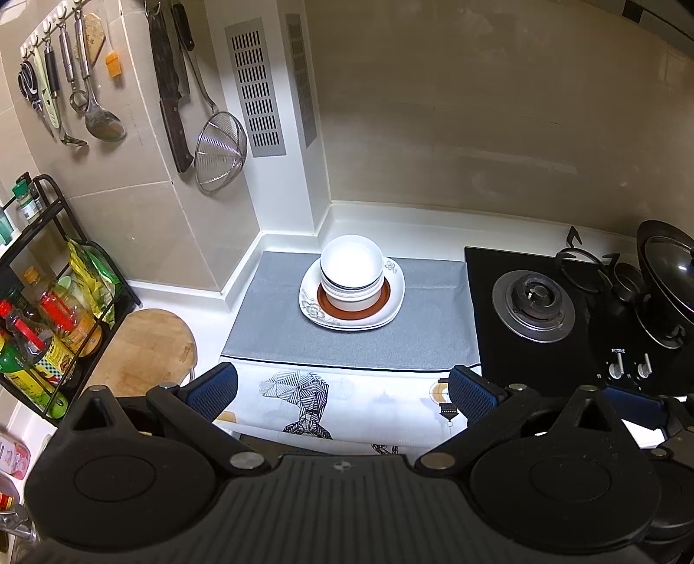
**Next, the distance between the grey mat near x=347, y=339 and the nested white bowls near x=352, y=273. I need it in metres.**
0.126

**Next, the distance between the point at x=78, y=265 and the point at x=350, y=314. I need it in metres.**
0.619

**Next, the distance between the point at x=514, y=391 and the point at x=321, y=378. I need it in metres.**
0.500

